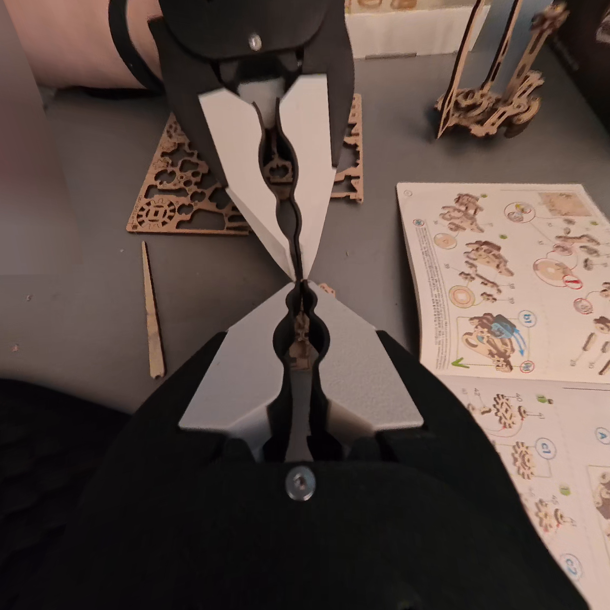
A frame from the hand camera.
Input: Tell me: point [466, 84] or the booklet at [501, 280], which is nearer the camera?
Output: booklet at [501, 280]
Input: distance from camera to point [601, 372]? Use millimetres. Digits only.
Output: 146
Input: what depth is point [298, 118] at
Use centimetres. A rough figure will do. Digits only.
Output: 13
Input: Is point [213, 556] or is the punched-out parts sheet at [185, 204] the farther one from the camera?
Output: punched-out parts sheet at [185, 204]
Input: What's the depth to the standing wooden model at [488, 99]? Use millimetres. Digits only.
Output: 214
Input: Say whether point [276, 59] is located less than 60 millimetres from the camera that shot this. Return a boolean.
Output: False
